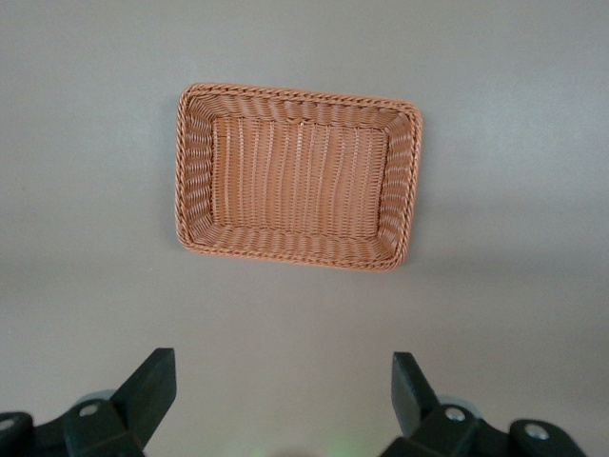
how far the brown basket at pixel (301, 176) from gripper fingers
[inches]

Around 17.7 inches, I'd say.

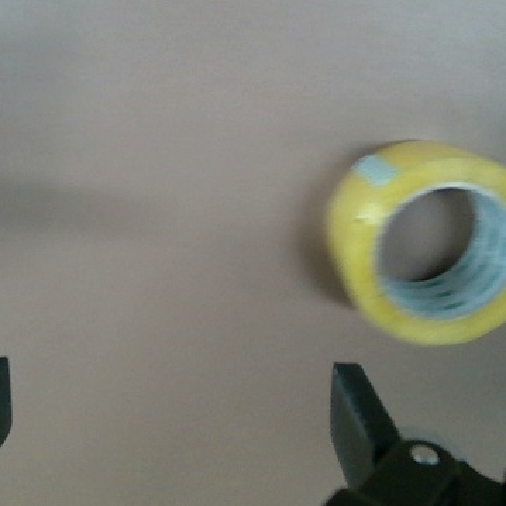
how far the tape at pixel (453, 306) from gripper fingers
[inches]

Around 8.4 inches, I'd say.

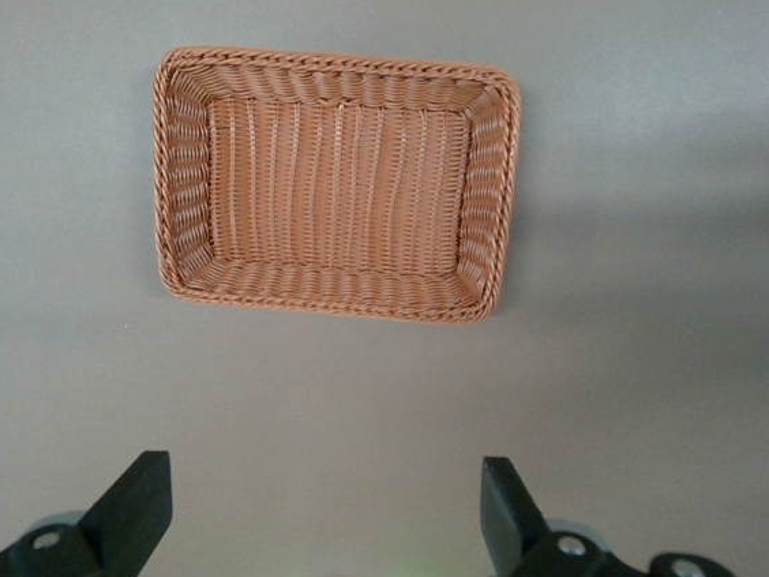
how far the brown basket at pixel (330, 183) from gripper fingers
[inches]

Around 17.2 inches, I'd say.

